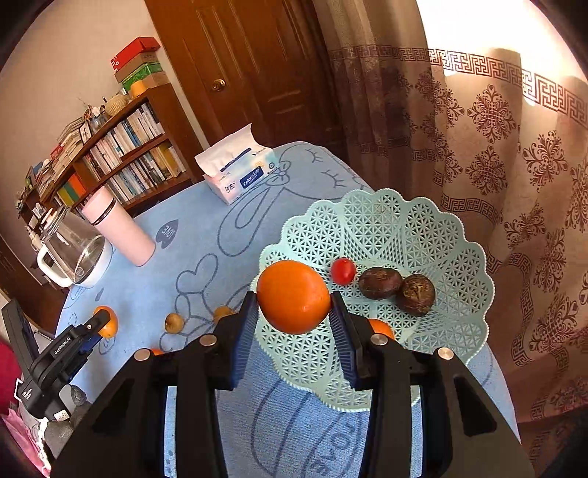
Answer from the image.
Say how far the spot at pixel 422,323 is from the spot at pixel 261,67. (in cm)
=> ~124.0 cm
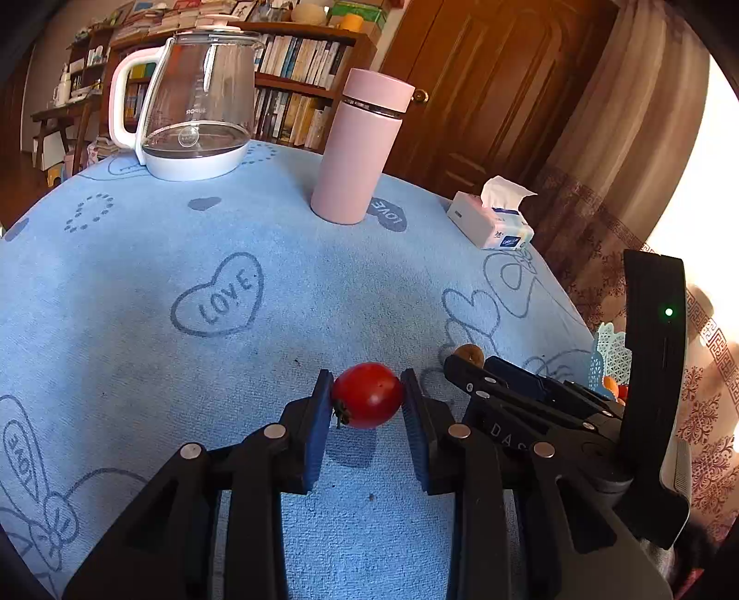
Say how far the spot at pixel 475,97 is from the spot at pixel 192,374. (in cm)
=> ~131.2 cm
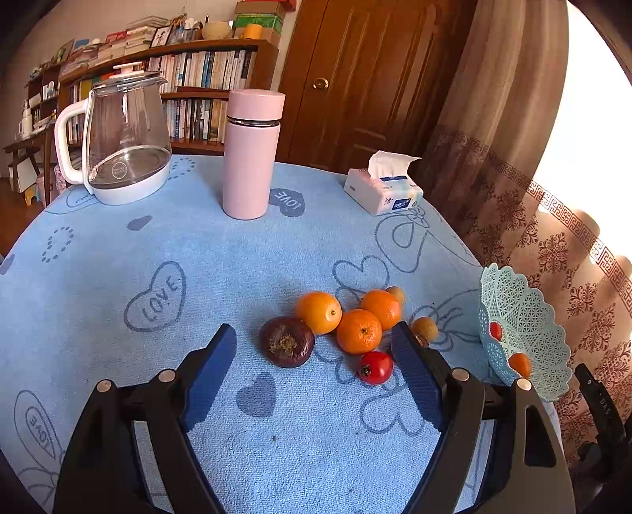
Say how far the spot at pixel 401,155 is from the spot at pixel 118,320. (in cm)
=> ~45.5 cm
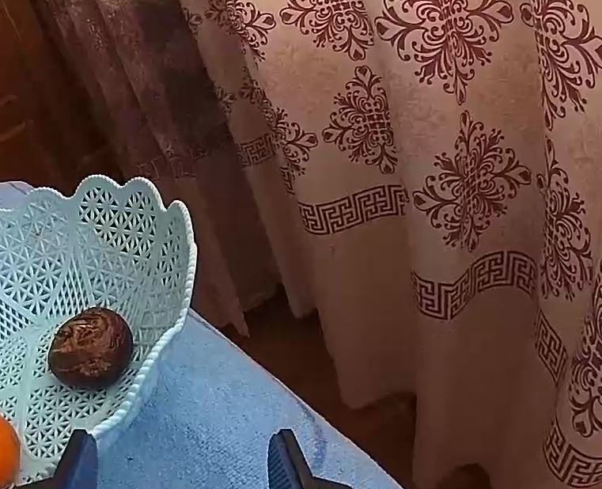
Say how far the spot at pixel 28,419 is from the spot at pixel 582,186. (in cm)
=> ~38.1 cm
